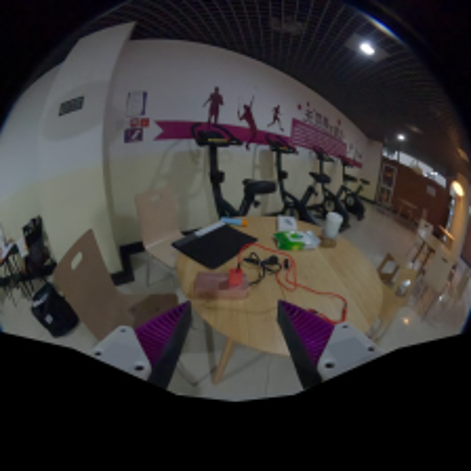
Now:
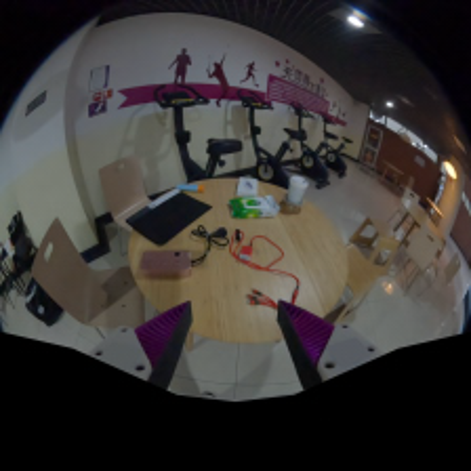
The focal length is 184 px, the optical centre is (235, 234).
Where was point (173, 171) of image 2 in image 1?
[203, 211]
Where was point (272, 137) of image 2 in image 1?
[296, 182]
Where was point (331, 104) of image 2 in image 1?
[348, 146]
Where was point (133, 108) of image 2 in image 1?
[168, 142]
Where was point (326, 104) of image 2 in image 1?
[344, 146]
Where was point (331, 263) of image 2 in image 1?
[368, 287]
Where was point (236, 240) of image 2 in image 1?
[285, 268]
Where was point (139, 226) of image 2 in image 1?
[187, 250]
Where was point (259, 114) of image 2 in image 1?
[285, 158]
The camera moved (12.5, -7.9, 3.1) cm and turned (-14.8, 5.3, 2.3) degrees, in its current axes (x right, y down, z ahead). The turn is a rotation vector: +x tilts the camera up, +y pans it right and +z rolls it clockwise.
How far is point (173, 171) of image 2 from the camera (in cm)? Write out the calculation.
Match in image 1: (203, 211)
Lens distortion: too large to triangulate
Depth ~ 214.2 cm
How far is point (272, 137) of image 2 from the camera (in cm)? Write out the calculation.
Match in image 1: (296, 182)
Lens distortion: too large to triangulate
Depth ~ 289.4 cm
